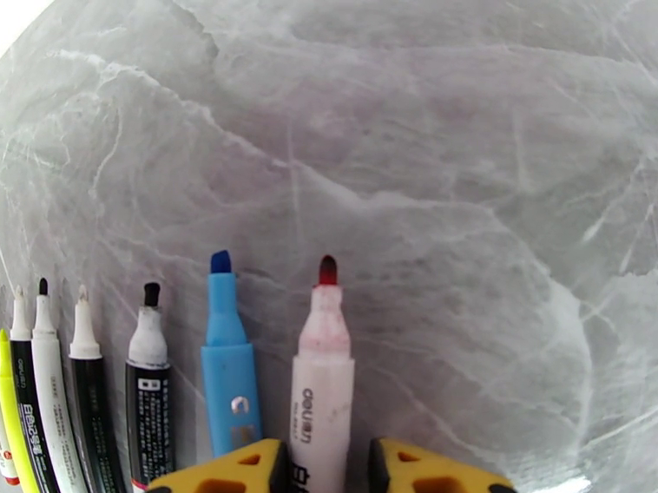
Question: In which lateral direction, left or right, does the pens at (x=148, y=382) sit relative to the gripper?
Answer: Left

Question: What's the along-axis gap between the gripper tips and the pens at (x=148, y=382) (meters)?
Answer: 0.012 m

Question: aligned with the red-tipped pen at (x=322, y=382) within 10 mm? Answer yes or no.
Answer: No

